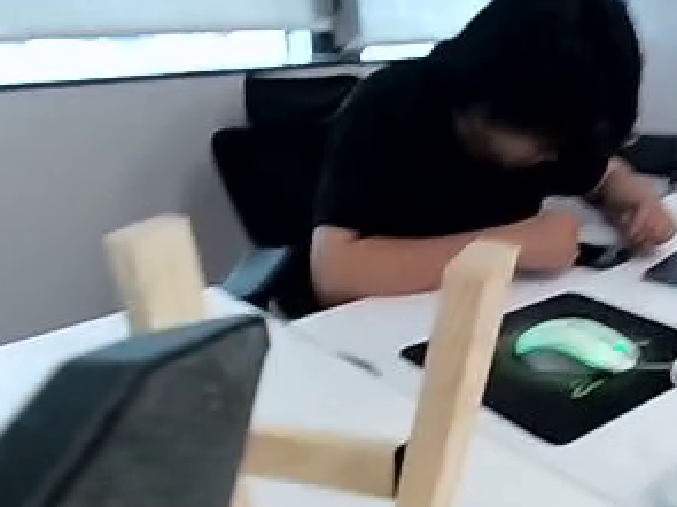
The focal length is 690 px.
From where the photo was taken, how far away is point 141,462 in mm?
72

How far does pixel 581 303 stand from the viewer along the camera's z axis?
80.9 centimetres

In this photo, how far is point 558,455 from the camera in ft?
1.72

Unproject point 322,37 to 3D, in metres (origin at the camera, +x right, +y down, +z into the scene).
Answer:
(-0.038, -0.646, 2.207)

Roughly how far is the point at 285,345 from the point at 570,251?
0.40m

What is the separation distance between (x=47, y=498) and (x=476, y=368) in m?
0.17

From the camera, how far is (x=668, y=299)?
31.47 inches

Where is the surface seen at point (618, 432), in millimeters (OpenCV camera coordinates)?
(234, 150, 548)

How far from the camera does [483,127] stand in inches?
36.11

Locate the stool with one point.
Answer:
(400, 487)

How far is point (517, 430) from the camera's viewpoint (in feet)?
1.86

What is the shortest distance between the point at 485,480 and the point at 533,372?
182mm

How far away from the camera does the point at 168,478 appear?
0.254ft

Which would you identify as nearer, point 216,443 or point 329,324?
point 216,443

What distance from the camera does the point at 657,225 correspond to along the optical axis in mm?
951

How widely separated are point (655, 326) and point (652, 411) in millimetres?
186
